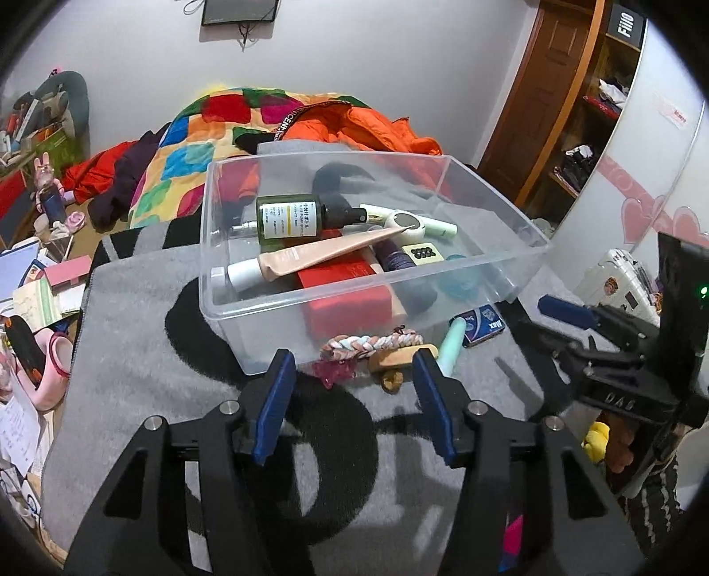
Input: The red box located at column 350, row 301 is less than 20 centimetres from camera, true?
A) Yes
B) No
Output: A
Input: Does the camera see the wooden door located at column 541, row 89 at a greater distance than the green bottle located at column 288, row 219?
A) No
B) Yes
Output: B
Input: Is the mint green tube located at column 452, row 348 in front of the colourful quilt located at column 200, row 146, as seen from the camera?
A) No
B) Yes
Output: B
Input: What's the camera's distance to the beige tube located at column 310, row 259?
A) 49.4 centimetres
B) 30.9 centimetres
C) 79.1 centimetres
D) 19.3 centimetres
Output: D
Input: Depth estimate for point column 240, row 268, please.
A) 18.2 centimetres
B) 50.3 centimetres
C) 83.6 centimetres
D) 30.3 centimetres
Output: A
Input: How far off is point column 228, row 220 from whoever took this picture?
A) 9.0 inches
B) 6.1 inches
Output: A
